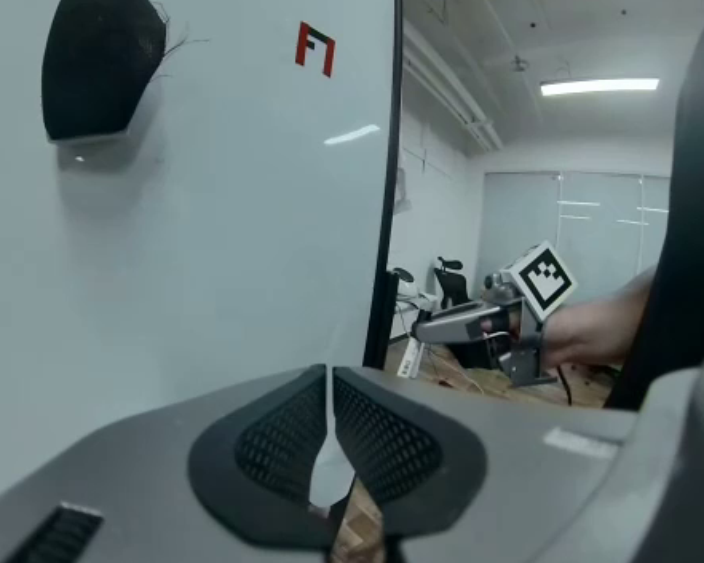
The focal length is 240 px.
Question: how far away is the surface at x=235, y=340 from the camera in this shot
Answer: 20.9 cm

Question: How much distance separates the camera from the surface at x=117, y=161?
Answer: 10.8 cm

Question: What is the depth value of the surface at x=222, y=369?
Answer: 20.5 cm

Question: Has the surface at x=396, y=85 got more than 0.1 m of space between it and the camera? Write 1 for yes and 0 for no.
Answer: 1

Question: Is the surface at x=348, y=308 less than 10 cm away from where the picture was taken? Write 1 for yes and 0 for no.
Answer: 0

